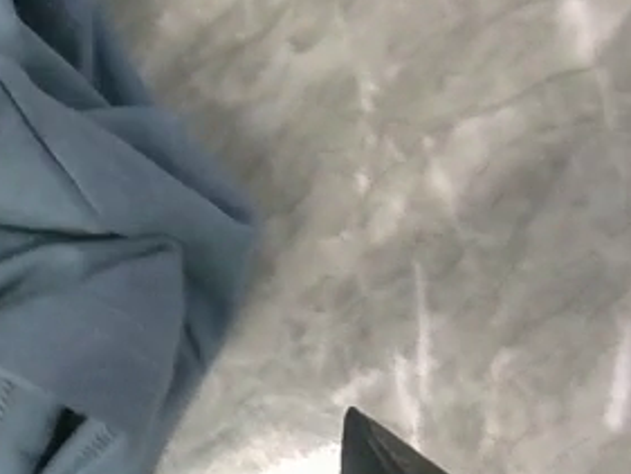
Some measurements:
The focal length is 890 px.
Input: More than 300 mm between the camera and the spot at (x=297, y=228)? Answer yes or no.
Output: No.
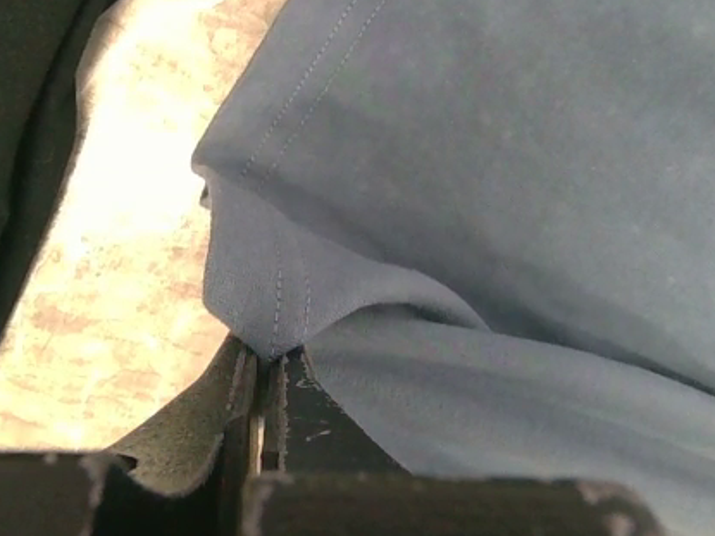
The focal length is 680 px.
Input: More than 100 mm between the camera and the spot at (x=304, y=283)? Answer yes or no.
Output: Yes.
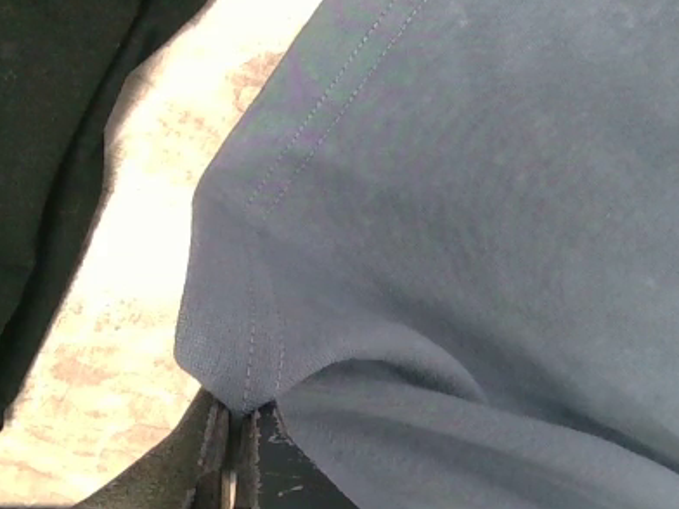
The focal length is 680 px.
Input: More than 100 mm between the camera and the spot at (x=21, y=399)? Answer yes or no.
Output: Yes.
